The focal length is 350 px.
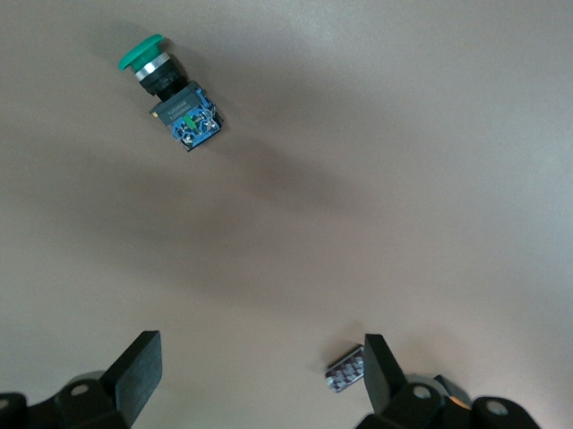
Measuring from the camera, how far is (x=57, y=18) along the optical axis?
0.808 feet

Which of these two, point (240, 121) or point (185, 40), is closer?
point (185, 40)

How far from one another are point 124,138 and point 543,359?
1.852 ft

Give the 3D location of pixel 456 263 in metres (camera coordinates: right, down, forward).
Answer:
(0.179, 0.051, 0.370)

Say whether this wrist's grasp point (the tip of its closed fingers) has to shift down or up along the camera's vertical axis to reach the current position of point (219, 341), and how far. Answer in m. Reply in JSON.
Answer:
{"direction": "down", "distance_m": 0.089}

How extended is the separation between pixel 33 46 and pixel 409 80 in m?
0.288

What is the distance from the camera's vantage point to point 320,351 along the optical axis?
0.424 m

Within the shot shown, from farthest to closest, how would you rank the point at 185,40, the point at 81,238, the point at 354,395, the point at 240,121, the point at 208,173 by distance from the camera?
the point at 354,395
the point at 81,238
the point at 208,173
the point at 240,121
the point at 185,40

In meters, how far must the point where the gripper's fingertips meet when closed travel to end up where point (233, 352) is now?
0.281

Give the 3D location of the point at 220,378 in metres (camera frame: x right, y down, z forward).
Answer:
(-0.087, 0.207, 0.439)

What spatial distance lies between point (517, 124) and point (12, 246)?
0.481m

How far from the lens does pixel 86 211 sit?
1.047 ft

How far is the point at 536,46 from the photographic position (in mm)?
271

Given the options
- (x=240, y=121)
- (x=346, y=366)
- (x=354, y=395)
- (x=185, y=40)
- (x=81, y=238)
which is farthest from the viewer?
(x=354, y=395)

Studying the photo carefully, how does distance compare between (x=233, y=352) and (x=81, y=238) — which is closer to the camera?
(x=81, y=238)

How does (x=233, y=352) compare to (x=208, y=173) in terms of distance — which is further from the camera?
(x=233, y=352)

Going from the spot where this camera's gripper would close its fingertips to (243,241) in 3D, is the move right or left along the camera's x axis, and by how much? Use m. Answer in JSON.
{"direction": "left", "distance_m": 0.034}

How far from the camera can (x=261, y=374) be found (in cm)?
43.9

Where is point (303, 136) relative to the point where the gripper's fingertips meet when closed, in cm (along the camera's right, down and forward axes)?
(2.4, -12.8, 13.3)

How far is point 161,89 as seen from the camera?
0.248m

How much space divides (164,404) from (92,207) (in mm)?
295

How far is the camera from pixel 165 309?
0.380m

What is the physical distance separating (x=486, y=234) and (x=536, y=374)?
10.43 inches

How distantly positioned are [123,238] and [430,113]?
304 mm

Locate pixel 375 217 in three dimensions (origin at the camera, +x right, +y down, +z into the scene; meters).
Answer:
(0.085, 0.002, 0.338)

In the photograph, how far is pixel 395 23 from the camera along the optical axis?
10.19 inches

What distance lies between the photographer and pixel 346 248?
353 millimetres
